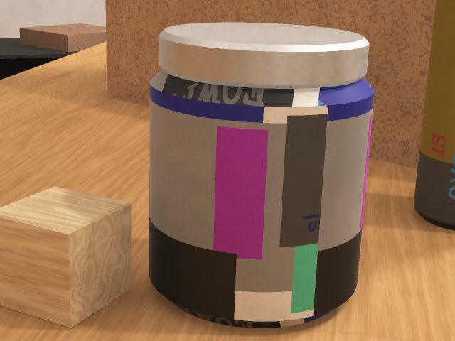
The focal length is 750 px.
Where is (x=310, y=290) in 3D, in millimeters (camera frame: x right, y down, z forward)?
(30, 44, 275)

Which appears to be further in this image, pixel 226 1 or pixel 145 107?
pixel 145 107

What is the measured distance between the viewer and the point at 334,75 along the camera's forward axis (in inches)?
10.20

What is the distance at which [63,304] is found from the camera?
0.27m

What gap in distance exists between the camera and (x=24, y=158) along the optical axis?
0.49 m

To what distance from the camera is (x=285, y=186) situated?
0.852 feet

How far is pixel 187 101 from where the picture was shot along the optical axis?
0.853 ft

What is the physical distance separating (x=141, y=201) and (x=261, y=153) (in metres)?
0.17

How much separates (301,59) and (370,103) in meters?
0.04

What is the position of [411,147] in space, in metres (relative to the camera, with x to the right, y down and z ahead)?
(0.122, -0.015, 0.497)

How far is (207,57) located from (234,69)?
0.035 feet

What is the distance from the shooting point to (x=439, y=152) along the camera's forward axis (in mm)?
381

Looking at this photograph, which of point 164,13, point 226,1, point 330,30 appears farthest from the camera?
point 164,13

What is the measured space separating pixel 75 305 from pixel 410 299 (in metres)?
0.14

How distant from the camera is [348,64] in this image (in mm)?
262

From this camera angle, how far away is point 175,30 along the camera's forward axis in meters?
0.28

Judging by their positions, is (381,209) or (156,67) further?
(156,67)
